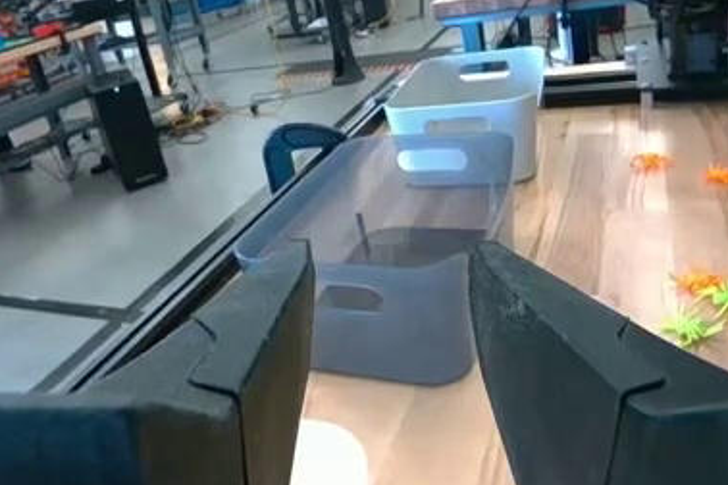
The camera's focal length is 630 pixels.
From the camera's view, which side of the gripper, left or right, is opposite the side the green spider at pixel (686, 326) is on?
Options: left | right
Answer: left
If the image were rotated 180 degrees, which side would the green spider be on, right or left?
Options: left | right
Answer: left
